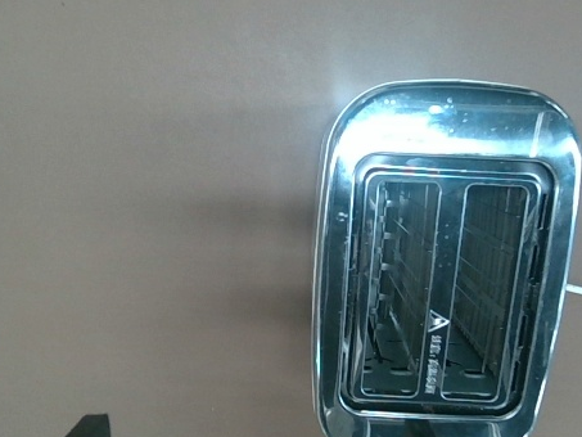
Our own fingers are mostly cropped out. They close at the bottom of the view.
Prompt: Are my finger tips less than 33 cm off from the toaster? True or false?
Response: true

